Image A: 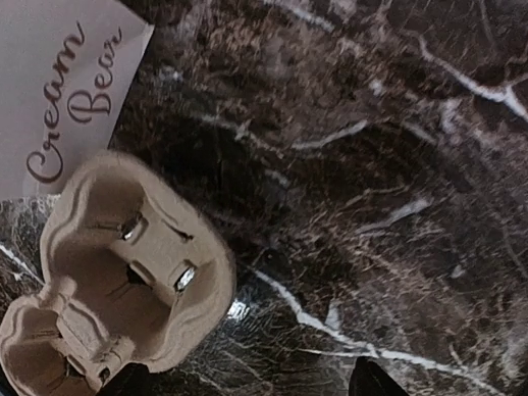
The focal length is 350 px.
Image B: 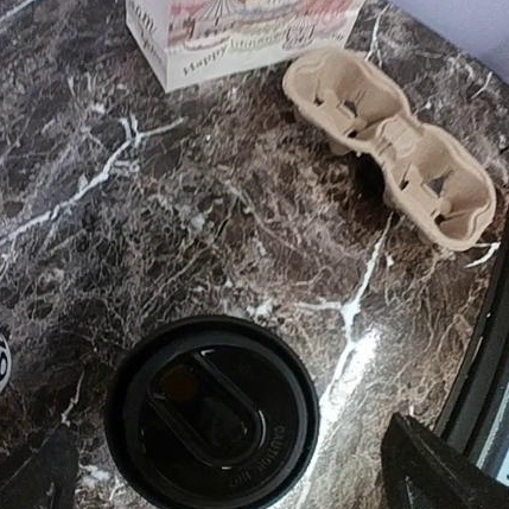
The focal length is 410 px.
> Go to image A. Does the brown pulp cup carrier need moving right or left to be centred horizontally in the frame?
Right.
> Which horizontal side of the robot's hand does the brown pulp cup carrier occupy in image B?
Right.
